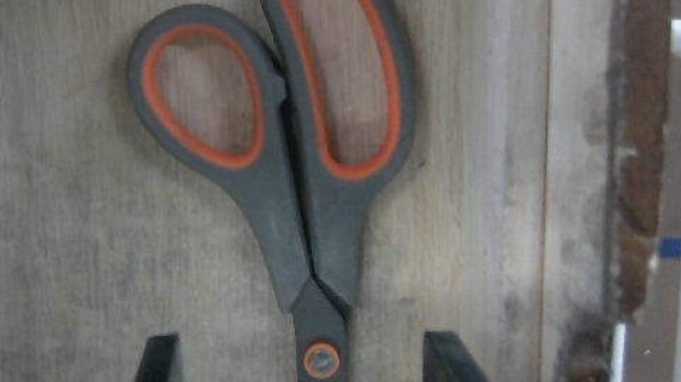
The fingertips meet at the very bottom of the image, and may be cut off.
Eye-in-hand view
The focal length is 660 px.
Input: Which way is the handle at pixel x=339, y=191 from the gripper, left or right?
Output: right
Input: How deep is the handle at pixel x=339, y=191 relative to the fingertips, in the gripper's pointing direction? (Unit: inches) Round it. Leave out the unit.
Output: 1
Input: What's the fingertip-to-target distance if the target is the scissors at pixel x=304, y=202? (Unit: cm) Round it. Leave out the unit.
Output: 5
